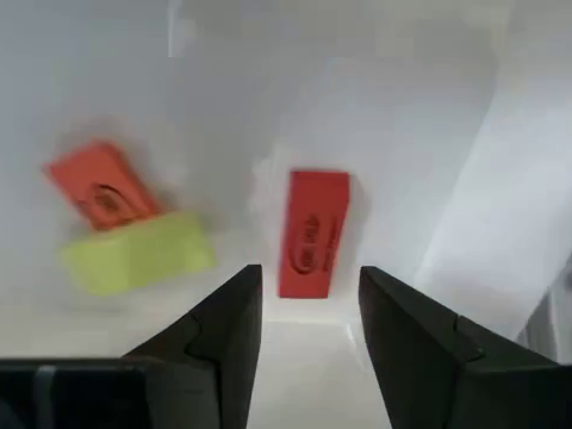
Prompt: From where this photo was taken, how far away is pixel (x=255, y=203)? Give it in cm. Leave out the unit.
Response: 13.3

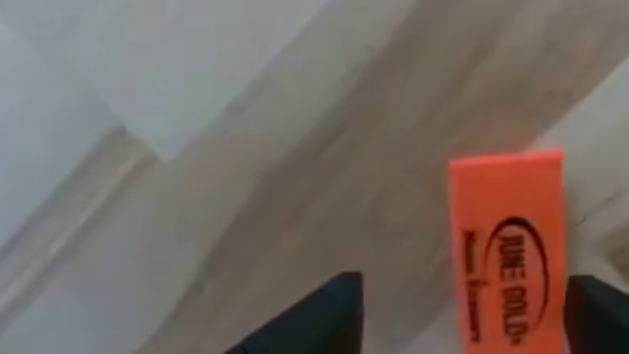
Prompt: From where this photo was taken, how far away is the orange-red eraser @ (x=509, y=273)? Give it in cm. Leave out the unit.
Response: 10.3

